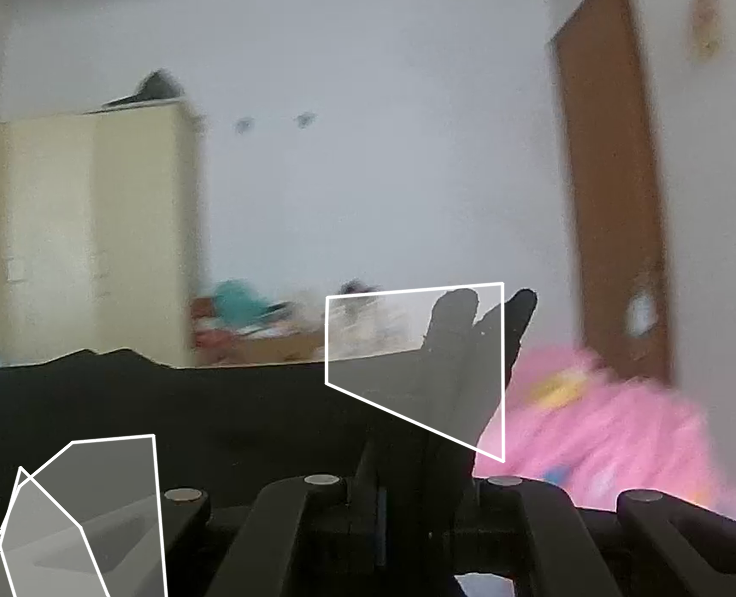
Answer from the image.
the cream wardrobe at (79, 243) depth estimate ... 2.19 m
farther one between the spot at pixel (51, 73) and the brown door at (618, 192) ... The spot at pixel (51, 73)
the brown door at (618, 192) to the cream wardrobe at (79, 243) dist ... 1.91 m
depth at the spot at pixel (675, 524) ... 0.08 m
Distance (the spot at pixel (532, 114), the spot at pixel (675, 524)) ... 2.69 m
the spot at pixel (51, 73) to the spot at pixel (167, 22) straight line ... 0.60 m
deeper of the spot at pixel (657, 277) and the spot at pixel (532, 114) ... The spot at pixel (532, 114)
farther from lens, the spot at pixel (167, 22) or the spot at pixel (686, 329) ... The spot at pixel (167, 22)
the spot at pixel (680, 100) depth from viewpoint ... 1.62 m
